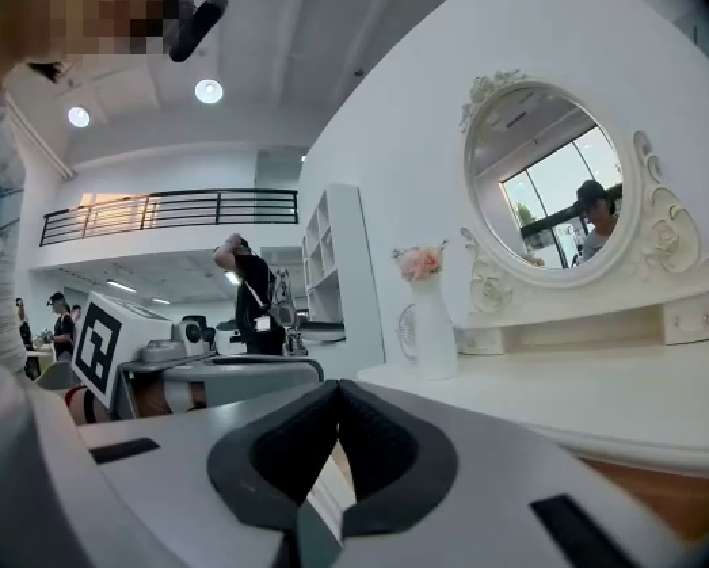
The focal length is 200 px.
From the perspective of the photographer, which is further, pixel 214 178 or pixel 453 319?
pixel 214 178

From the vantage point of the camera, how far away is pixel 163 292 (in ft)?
12.397

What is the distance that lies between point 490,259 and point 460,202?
22.9cm

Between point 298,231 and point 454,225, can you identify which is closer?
point 454,225

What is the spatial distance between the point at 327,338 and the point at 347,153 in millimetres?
1462

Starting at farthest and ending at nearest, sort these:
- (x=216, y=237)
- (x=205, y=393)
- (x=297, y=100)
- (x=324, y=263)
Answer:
1. (x=297, y=100)
2. (x=216, y=237)
3. (x=324, y=263)
4. (x=205, y=393)

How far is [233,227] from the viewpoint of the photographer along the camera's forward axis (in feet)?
10.655

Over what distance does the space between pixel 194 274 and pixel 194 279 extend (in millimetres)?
189

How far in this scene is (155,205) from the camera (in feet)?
9.074

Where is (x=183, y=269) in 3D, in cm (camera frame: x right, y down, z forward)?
(-356.2, -29.8, 345.9)

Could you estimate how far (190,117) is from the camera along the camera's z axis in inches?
111.20

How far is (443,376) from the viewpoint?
40.7cm

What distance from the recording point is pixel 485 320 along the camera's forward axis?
0.601 m

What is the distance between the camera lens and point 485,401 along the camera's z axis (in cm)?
27.5

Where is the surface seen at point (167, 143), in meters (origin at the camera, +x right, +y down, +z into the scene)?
(-3.978, -3.059, 2.820)

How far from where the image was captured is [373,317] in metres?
1.289

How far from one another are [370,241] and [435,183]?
62.3 cm

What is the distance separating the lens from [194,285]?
13.178ft

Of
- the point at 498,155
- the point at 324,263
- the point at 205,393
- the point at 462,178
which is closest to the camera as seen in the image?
the point at 205,393

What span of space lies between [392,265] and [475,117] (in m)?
0.783

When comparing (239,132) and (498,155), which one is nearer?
(498,155)

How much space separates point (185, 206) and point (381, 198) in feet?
12.919

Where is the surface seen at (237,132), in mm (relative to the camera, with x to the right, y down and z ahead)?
(-2461, -3290, 3369)
